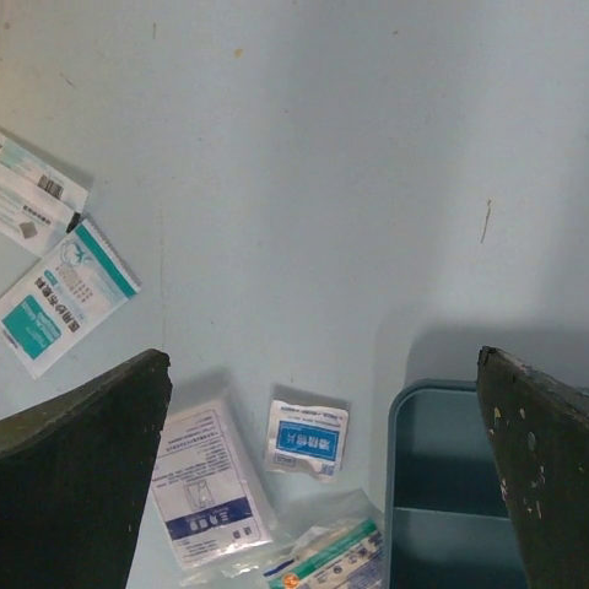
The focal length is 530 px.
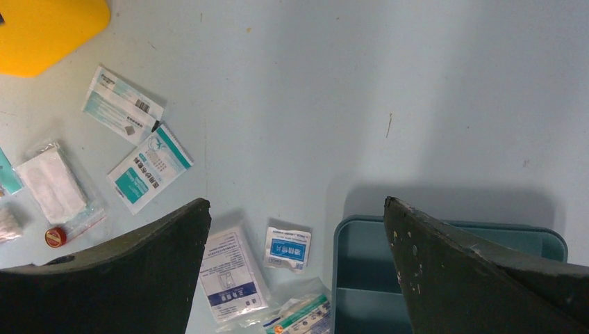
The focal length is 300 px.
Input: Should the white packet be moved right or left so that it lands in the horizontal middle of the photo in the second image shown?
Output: right
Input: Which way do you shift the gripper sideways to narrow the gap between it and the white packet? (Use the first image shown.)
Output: left
